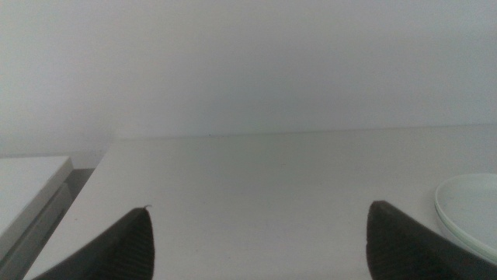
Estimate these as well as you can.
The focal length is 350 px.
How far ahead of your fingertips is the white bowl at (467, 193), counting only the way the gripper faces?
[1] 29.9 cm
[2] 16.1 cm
1

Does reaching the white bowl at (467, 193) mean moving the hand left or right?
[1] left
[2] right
2

